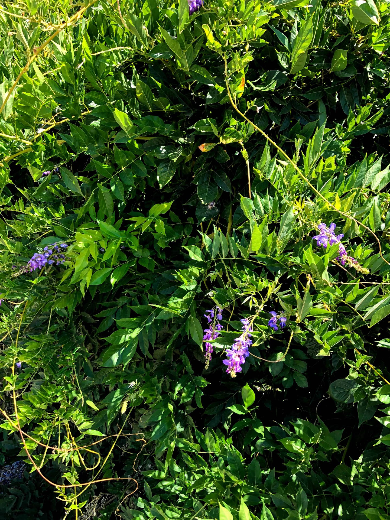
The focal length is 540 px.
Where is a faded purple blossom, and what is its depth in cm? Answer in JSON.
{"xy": [211, 331], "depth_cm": 81.4}
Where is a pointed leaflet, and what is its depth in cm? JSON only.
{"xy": [302, 40], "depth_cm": 78.9}
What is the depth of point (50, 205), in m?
1.029
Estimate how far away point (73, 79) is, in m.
0.873
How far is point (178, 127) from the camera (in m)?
0.882
